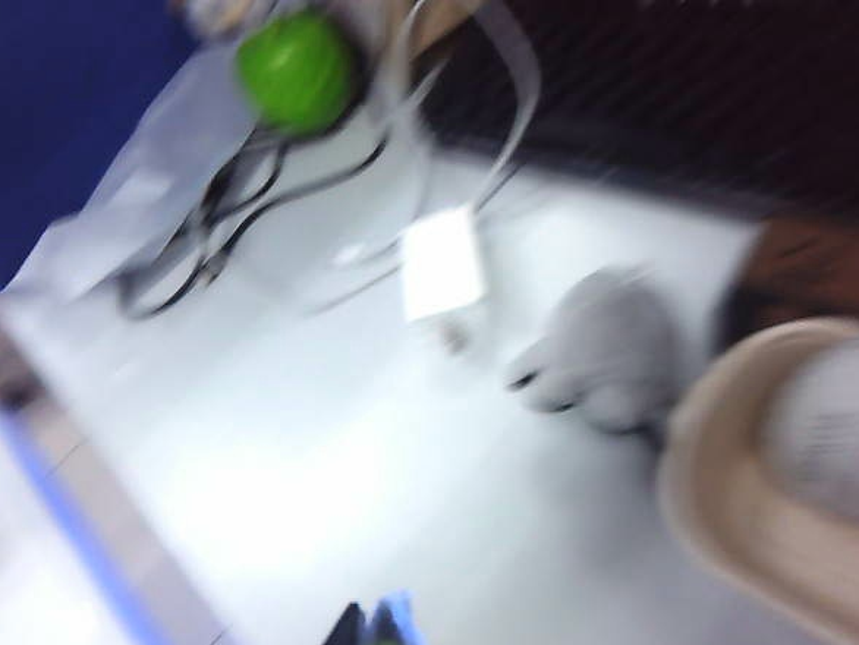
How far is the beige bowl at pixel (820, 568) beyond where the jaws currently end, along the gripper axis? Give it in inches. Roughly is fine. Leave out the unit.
5

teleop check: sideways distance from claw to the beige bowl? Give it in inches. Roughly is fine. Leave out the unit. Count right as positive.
+6

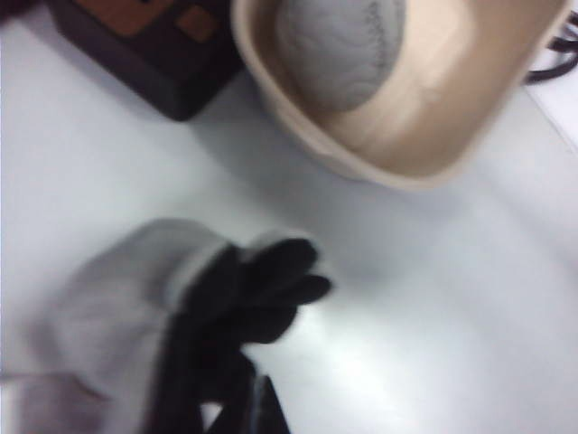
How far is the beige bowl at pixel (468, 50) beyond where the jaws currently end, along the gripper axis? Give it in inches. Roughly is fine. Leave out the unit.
8

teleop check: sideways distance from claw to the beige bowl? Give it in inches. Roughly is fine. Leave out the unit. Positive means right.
+4

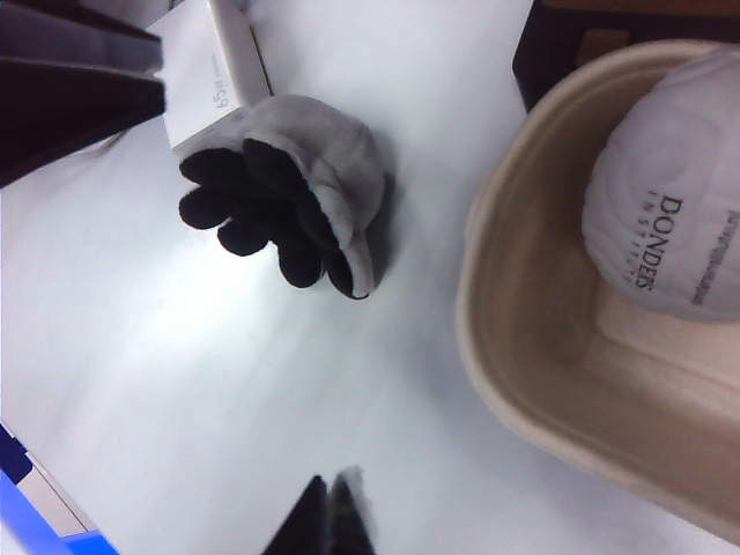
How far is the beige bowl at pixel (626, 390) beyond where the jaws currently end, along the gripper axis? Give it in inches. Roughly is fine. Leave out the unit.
3

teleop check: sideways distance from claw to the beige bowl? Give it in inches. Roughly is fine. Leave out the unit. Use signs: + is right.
+4

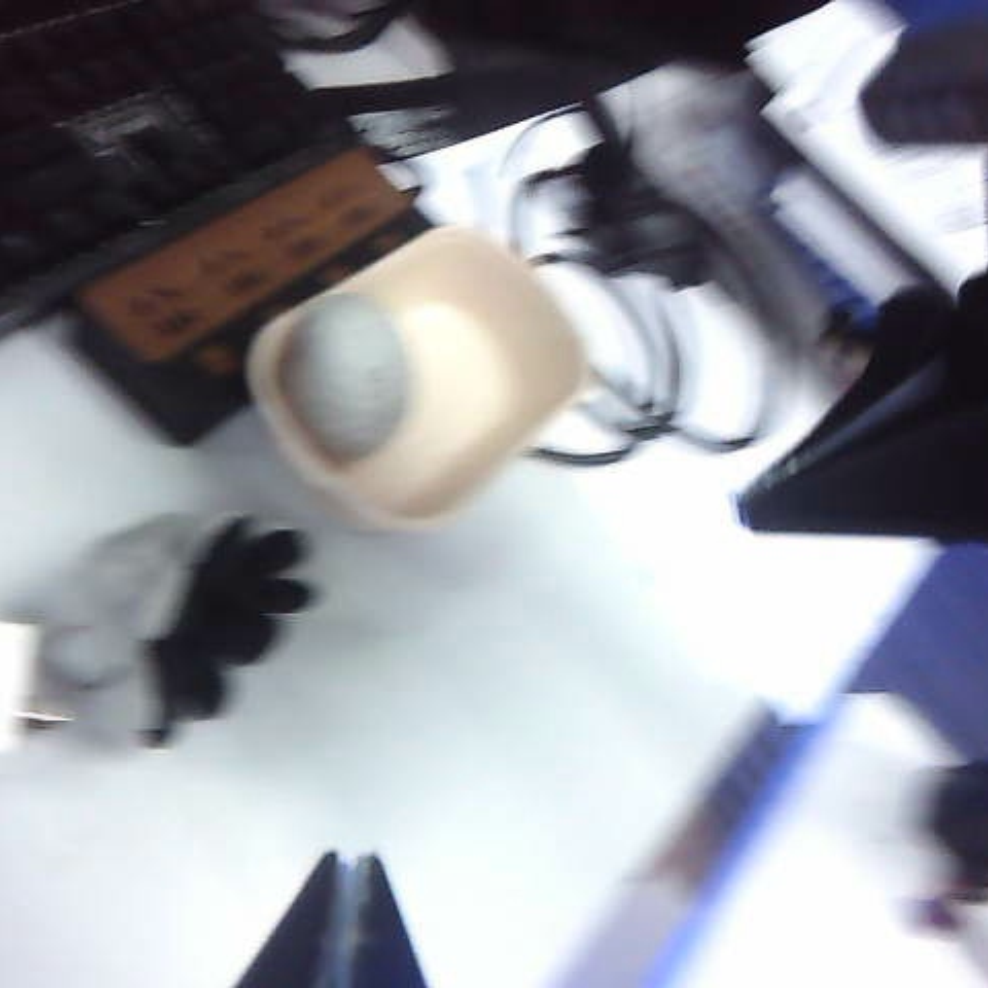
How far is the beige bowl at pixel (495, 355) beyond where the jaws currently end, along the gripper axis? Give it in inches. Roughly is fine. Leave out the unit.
17

